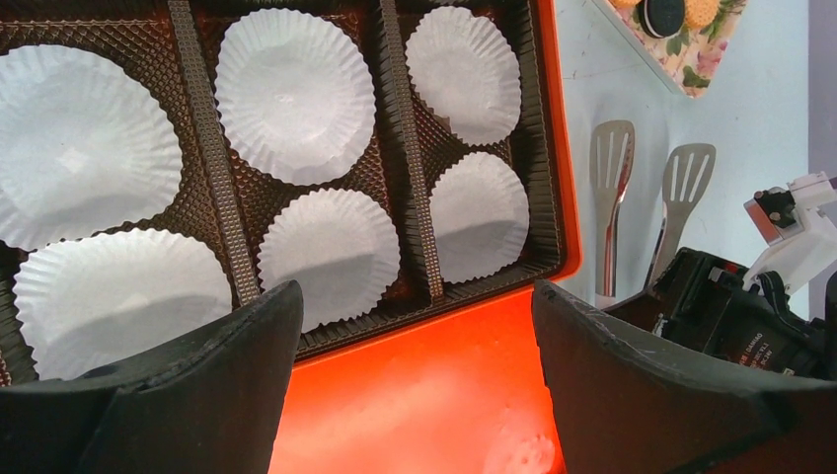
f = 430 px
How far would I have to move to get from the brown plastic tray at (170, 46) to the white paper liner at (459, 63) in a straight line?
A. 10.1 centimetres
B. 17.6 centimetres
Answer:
B
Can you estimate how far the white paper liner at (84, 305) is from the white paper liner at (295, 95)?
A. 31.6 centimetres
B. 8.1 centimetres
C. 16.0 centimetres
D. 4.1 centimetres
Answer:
C
